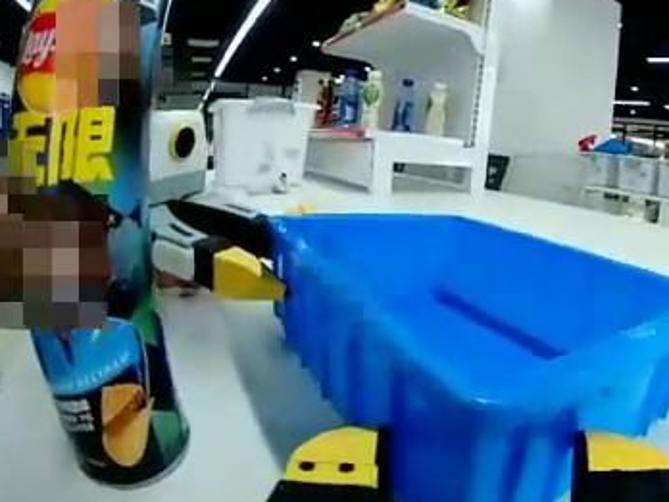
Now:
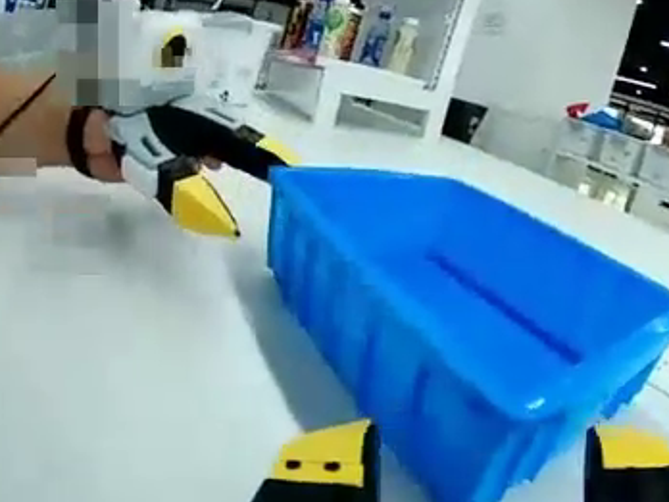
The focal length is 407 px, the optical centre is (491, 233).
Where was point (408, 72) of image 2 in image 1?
[445, 133]
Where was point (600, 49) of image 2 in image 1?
[595, 78]
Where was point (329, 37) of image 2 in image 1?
[370, 110]
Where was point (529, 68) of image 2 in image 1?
[535, 110]
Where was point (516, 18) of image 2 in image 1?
[512, 65]
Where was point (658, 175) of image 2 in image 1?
out of view
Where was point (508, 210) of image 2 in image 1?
moved
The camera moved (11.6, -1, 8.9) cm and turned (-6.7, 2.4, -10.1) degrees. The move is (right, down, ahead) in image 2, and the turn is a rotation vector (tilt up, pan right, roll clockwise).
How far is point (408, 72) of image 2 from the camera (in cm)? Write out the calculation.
In image 1: (445, 133)
Lens distortion: too large to triangulate
Estimated depth ≈ 115.9 cm
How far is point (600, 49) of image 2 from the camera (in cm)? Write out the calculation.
In image 1: (595, 78)
Lens distortion: too large to triangulate
Estimated depth ≈ 309.7 cm
